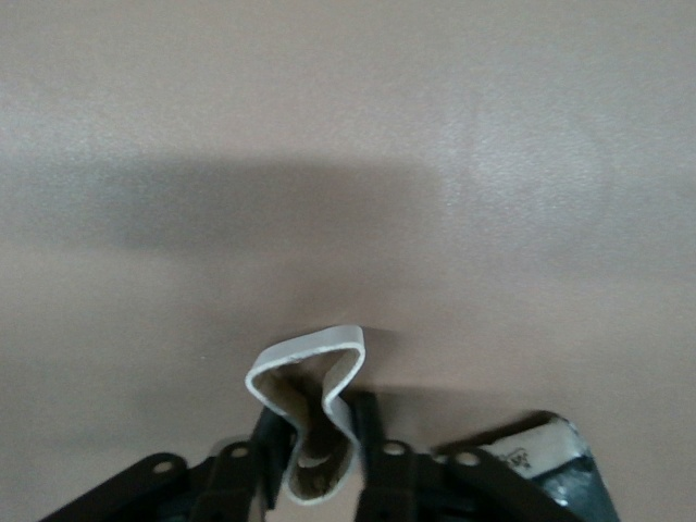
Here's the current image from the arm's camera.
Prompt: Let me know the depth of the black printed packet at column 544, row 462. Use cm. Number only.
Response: 13.2

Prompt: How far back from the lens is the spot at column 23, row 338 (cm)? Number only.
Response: 15.4

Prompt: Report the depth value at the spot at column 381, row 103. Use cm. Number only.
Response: 13.4

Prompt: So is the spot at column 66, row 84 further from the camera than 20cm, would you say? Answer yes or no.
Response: no

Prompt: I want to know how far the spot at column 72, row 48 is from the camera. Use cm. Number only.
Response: 13.5

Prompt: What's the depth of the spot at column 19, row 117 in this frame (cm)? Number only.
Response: 14.0

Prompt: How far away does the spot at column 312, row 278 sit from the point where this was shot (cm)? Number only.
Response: 14.5

